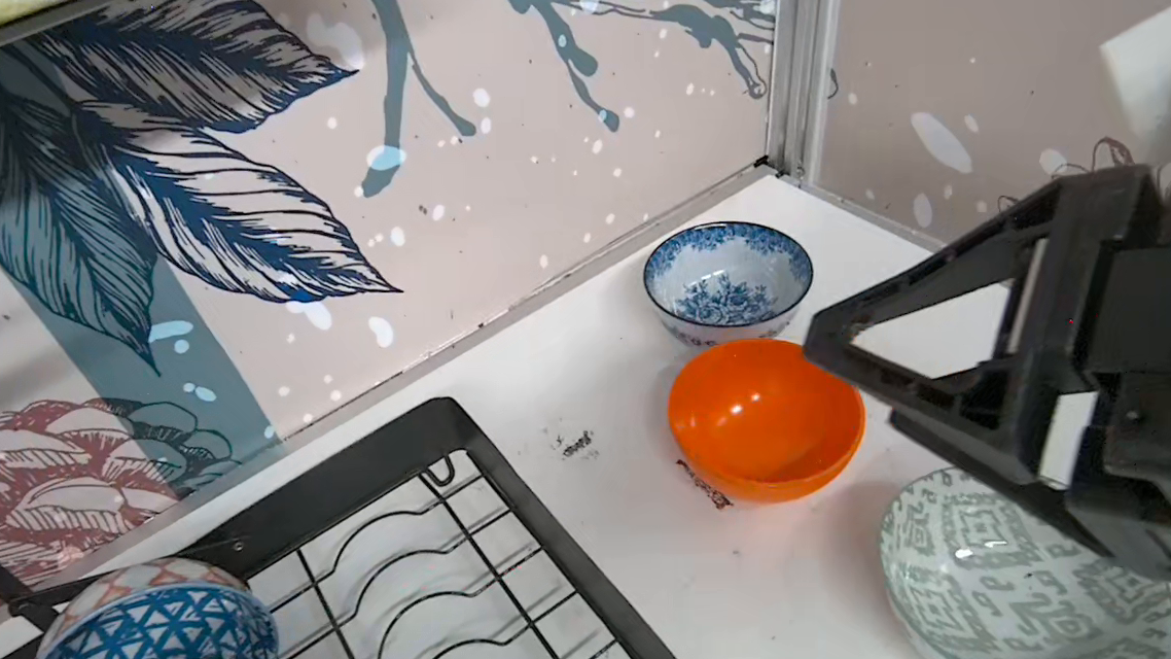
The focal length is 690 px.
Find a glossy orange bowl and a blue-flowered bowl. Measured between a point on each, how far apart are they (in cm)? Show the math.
Glossy orange bowl: at (768, 421), depth ≈ 44.7 cm
Blue-flowered bowl: at (729, 292), depth ≈ 55.4 cm
Offset across the image ≈ 9.4 cm
Depth offset = 55.4 - 44.7 = 10.7 cm
Straight-line distance = √(offset across the image² + depth offset²) = √(9.4² + 10.7²) = 14.2 cm
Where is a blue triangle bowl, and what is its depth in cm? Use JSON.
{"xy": [152, 647], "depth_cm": 33.0}
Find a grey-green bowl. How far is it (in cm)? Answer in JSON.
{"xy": [1029, 582], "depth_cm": 36.5}
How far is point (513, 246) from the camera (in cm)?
62.4
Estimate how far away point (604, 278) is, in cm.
61.8
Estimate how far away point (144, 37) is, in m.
0.406
